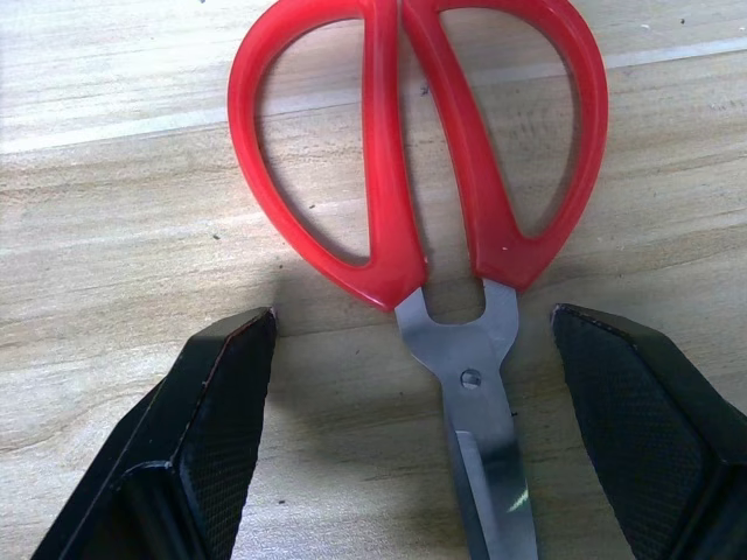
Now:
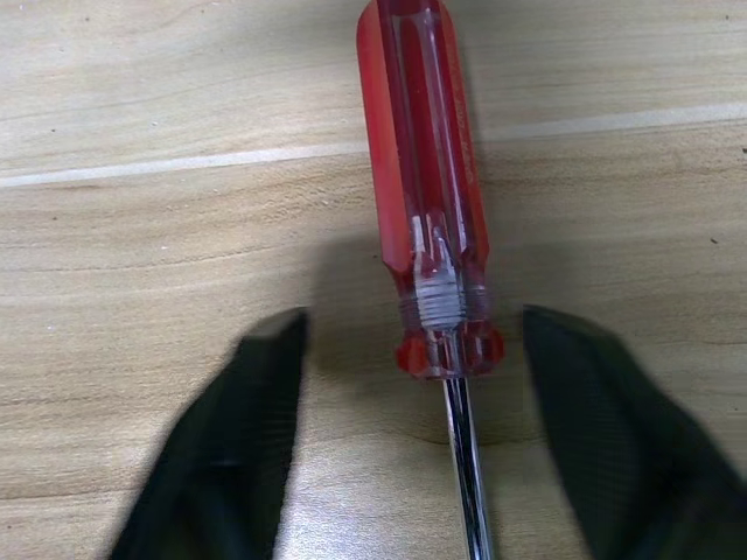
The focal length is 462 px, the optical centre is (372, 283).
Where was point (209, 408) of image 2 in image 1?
on the gripper
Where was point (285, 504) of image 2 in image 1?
on the gripper
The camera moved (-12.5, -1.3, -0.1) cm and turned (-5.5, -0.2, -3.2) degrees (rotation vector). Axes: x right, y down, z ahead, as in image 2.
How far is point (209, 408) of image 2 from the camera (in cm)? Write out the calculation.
Match in image 1: it moves with the camera, so can't triangulate
Depth by eye ≈ 6.9 cm
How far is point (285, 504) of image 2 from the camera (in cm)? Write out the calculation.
Match in image 1: it moves with the camera, so can't triangulate
Depth by eye ≈ 7.9 cm
